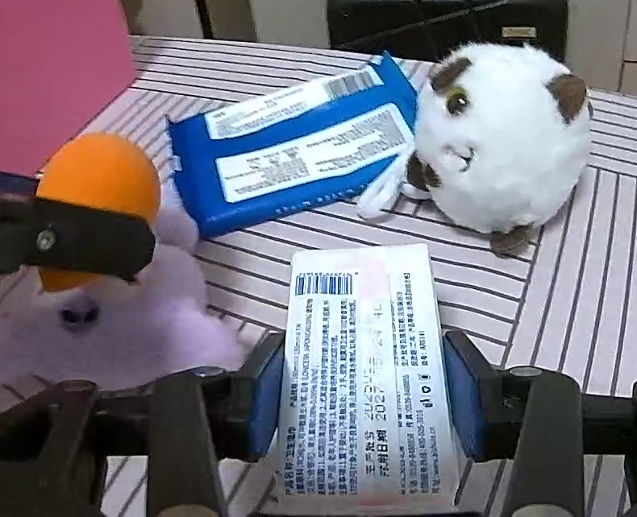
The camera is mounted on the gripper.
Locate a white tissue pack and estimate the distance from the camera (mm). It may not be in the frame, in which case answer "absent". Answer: (x=364, y=370), 143 mm
